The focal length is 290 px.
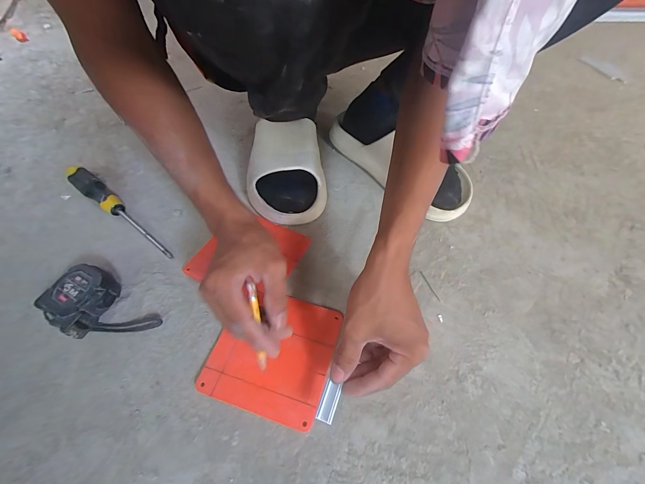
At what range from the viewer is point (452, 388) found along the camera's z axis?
11.90 inches

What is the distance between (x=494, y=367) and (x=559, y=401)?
0.065 m

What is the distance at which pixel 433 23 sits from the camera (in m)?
0.178

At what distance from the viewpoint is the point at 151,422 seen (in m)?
0.281

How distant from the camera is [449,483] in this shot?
0.259 metres

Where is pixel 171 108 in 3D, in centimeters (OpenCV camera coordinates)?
(-15.6, -13.8, 29.6)

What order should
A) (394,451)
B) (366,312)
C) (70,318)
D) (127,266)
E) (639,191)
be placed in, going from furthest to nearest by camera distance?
(639,191) > (127,266) > (70,318) > (394,451) > (366,312)

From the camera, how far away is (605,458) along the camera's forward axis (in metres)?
0.272

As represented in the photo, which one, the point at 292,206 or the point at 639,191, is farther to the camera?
the point at 639,191

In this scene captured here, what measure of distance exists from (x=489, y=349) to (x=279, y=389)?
0.237 metres

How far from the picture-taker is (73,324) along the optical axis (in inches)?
11.87

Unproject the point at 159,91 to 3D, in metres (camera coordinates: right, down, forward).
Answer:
(-0.165, -0.152, 0.290)

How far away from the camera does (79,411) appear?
0.287 m

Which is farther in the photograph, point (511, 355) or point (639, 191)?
point (639, 191)

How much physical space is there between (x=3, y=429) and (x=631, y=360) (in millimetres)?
660

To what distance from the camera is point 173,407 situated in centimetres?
28.9

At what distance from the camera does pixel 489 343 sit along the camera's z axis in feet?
1.084

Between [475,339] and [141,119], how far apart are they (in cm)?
43.1

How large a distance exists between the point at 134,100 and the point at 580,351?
0.546 m

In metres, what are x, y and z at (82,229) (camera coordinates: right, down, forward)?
(-0.347, -0.018, 0.416)

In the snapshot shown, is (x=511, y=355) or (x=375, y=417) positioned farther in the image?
(x=511, y=355)

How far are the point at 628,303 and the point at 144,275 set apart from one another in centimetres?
61.5

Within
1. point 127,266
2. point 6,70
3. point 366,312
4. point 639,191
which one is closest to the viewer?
point 366,312
